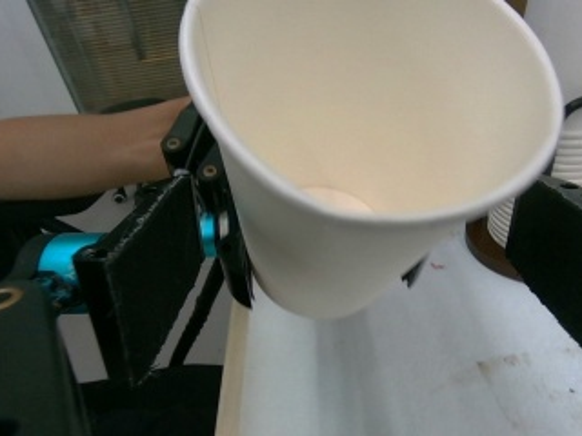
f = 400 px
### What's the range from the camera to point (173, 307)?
I'd estimate 89 mm.

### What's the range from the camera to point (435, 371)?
I'd estimate 222 mm.

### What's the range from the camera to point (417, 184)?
I'd estimate 116 mm.

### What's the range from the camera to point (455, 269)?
I'd estimate 291 mm.

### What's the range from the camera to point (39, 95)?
I'd estimate 2256 mm.

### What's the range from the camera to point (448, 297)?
I'd estimate 269 mm.

